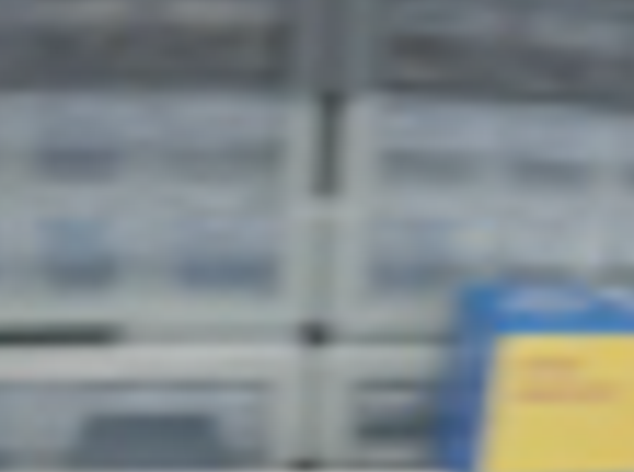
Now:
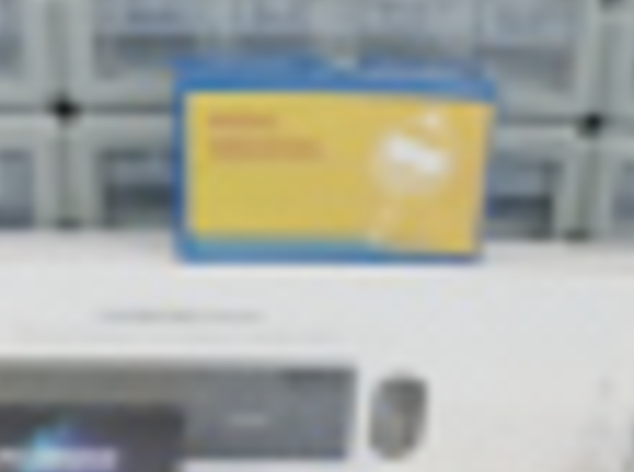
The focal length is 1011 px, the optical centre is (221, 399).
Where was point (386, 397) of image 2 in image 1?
out of view
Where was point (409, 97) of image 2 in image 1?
out of view
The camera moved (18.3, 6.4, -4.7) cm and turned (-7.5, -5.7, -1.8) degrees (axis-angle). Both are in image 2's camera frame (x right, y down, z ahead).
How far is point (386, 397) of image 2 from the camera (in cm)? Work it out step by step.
Same point in image 1: out of view, so can't triangulate
Depth by eye ≈ 54.9 cm
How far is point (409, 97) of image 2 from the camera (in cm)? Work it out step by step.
Same point in image 1: out of view, so can't triangulate
Depth by eye ≈ 45.5 cm
